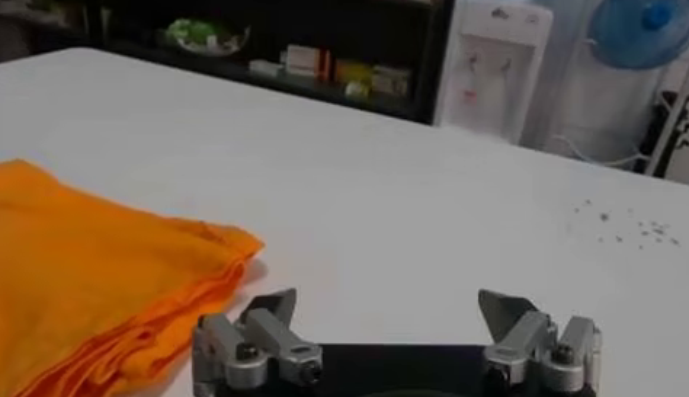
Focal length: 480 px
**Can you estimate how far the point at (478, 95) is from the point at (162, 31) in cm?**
138.8 centimeters.

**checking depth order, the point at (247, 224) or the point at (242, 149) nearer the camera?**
The point at (247, 224).

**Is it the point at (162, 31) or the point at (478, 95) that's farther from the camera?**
The point at (162, 31).

